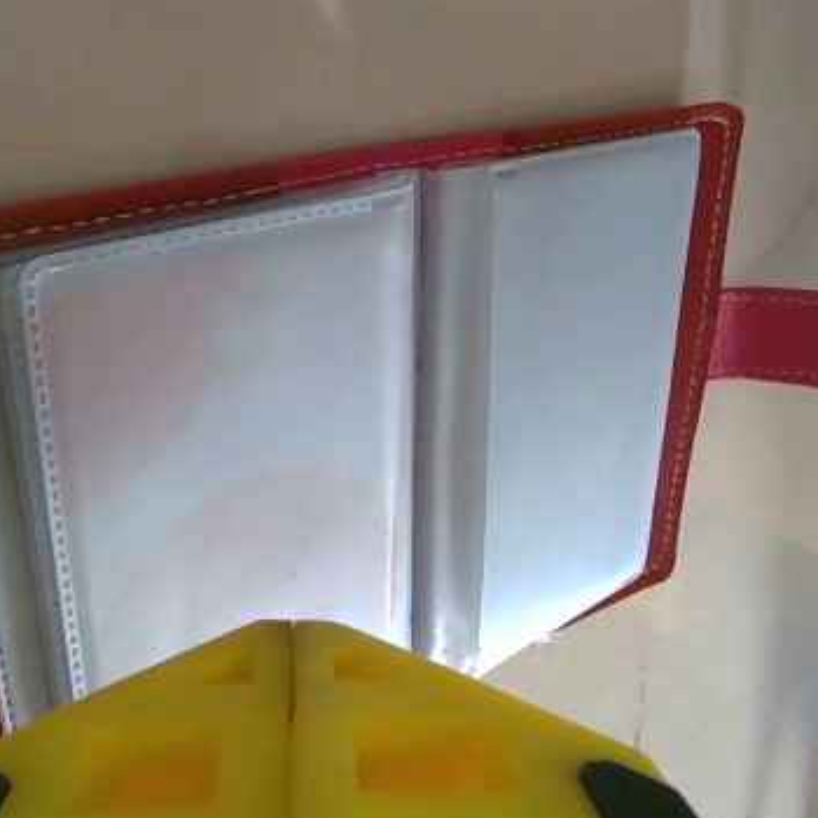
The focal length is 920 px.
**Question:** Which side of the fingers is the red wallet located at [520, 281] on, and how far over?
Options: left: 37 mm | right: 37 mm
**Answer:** right: 37 mm

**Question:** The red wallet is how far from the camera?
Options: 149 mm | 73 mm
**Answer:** 149 mm

